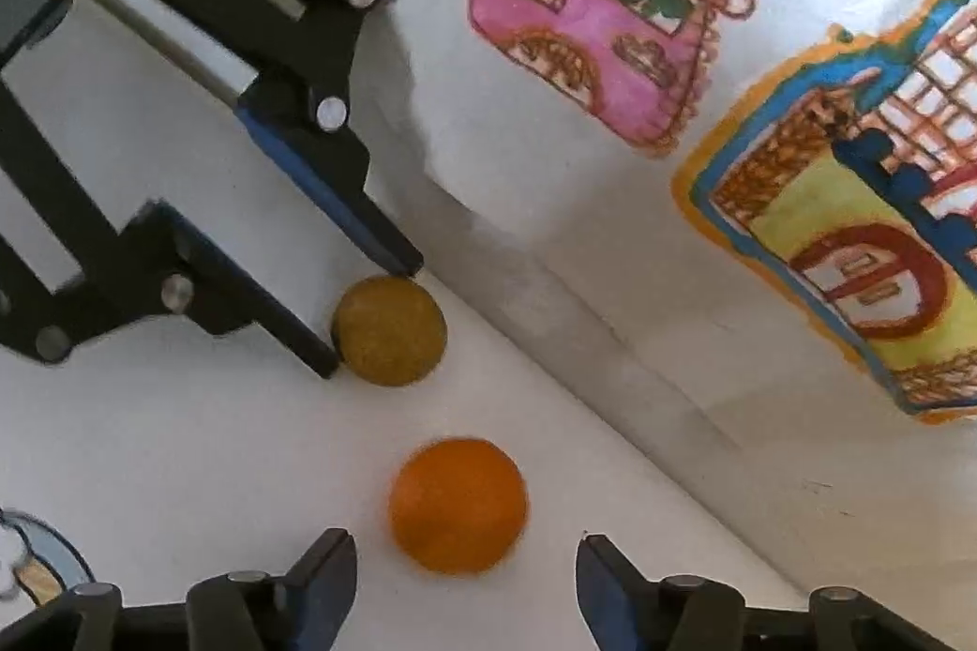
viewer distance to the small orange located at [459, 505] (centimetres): 15.6
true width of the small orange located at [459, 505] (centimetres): 3.3
